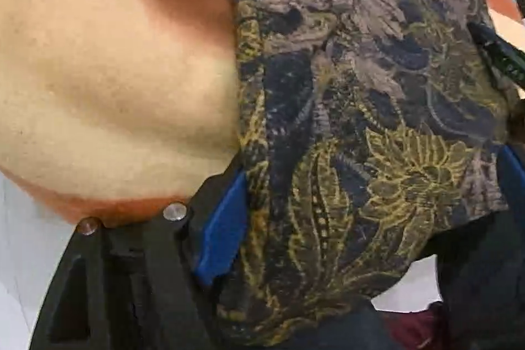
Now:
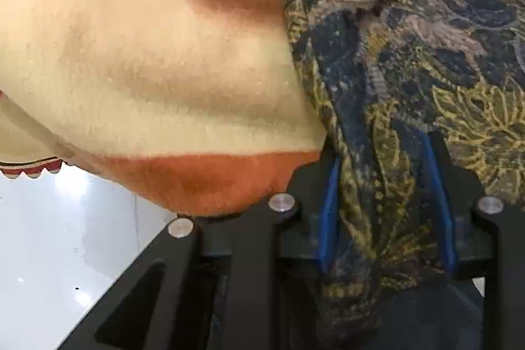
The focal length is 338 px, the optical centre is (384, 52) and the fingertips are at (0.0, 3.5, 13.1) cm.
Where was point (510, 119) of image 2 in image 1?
[424, 161]
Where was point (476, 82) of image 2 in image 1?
[398, 125]
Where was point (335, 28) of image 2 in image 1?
[289, 68]
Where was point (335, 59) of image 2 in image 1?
[282, 100]
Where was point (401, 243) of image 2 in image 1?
[341, 276]
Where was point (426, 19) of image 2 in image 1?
[360, 57]
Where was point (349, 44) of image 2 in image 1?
[298, 88]
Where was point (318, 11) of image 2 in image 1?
[276, 42]
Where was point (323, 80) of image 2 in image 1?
[266, 116]
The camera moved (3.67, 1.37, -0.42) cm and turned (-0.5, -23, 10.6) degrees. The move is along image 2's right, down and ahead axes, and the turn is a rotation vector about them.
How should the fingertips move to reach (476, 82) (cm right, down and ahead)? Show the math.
Same point in image 1: (398, 125)
Lens distortion: small
Without the rotation = (398, 125) rotated by (0.5, 23, -10.6) degrees = (559, 112)
Shift in x = 559 - 476 = 83 px
Pixels from centre = 559 - 384 = 175 px
Depth = (focal length × move right - pixels from centre × move ahead) / shift = (338 × 3.67 - 175 × (-0.42)) / 83 = (1240.46 - (-73.5)) / 83 = 1313.96 / 83 = 15.8 cm
Right of the camera = (x - centre x) × depth / focal length = (476 - 384) × 15.8 / 338 = 4.3 cm
Down from the camera = (y - centre y) × depth / focal length = (82 - 52) × 15.8 / 338 = 1.4 cm
From the fingertips = (right, down, depth) - fingertips = (4.3, 1.4, 15.8) - (0.0, 3.5, 13.1) = (4.3, -2.1, 2.7) cm
Is that point where the fingertips would close? no
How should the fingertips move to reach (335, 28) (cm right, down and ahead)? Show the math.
Same point in image 1: (289, 68)
Lens distortion: small
Without the rotation = (289, 68) rotated by (0.5, 23, -10.6) degrees = (431, 69)
Shift in x = 431 - 335 = 96 px
Pixels from centre = 431 - 384 = 47 px
Depth = (focal length × move right - pixels from centre × move ahead) / shift = (338 × 3.67 - 47 × (-0.42)) / 96 = (1240.46 - (-19.74)) / 96 = 1260.2 / 96 = 13.1 cm
Right of the camera = (x - centre x) × depth / focal length = (335 - 384) × 13.1 / 338 = -1.9 cm
Down from the camera = (y - centre y) × depth / focal length = (28 - 52) × 13.1 / 338 = -0.9 cm
From the fingertips = (right, down, depth) - fingertips = (-1.9, -0.9, 13.1) - (0.0, 3.5, 13.1) = (-1.9, -4.4, 0.0) cm
Is that point where the fingertips would close? no
